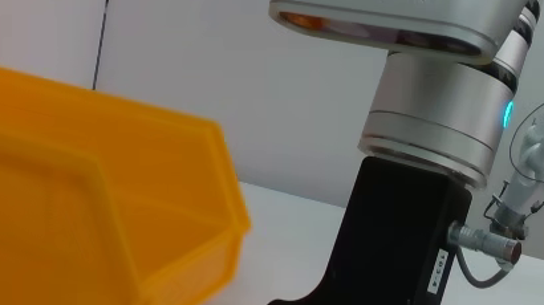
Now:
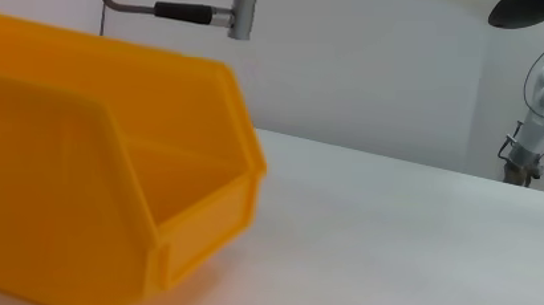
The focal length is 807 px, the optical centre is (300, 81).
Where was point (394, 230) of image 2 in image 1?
hidden
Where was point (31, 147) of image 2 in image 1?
[22, 199]
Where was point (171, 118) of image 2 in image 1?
[159, 173]
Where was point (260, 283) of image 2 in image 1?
out of view
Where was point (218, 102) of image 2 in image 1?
[205, 159]
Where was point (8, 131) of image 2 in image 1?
[1, 183]
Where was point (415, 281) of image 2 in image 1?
out of view
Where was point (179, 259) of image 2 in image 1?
out of view
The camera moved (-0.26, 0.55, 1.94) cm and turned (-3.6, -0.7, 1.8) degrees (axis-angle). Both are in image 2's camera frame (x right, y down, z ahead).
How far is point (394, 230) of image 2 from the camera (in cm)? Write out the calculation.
Match in image 1: hidden, so can't triangulate
Estimated depth ≈ 60.5 cm
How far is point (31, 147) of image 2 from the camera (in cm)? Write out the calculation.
Match in image 1: (22, 199)
Lens distortion: small
Corrected for the turn = (22, 199) rotated by (3.6, 0.7, -1.8) degrees = (38, 156)
Parallax in y = 156 − 147 = 9 px, too small to triangulate
Estimated depth ≈ 40.1 cm
